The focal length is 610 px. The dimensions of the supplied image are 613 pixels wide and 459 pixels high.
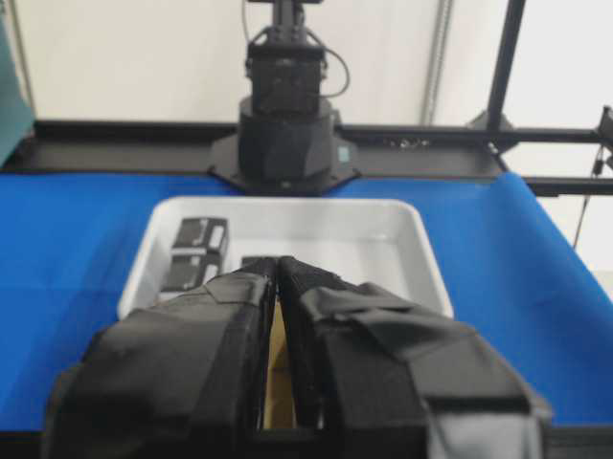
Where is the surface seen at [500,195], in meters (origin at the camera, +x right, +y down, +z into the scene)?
(0.245, -0.036, 0.728)

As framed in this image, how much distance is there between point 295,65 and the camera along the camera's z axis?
643mm

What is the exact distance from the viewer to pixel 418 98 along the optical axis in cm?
134.8

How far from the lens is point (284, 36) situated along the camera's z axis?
63.9 cm

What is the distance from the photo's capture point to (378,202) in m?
0.641

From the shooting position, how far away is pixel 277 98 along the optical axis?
0.667m

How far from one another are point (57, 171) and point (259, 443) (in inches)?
29.41

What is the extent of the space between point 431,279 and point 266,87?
0.276 metres

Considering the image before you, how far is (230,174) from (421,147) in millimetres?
293

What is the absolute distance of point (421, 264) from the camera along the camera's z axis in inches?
22.21

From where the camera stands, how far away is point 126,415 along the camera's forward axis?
5.3cm

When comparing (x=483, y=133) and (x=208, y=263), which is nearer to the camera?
(x=208, y=263)

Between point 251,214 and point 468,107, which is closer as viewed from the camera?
point 251,214

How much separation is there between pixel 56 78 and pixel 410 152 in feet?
2.625

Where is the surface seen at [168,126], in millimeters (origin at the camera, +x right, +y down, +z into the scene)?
(-178, -138, 850)

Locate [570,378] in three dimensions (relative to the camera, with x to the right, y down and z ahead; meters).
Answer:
(0.222, 0.123, 0.490)

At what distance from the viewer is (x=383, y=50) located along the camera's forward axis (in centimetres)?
128.5

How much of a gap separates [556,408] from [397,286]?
177mm

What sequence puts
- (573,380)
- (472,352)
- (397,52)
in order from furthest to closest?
(397,52)
(573,380)
(472,352)

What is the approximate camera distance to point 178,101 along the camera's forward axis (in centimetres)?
130.3

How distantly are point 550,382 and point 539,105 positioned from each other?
3.353 feet

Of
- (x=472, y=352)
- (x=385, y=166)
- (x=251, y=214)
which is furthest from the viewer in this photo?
(x=385, y=166)
